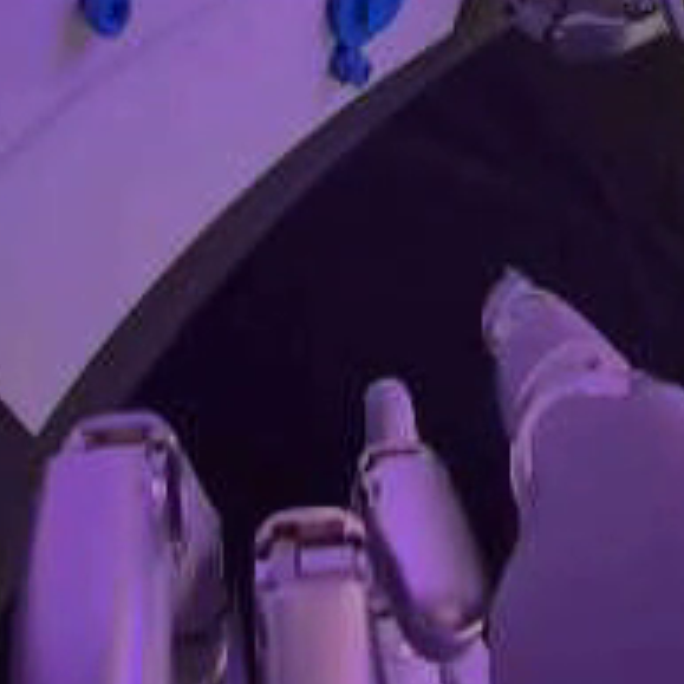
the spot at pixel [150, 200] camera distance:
23.5 centimeters
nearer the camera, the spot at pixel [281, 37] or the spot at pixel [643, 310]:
the spot at pixel [281, 37]
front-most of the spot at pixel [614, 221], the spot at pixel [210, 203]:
the spot at pixel [210, 203]
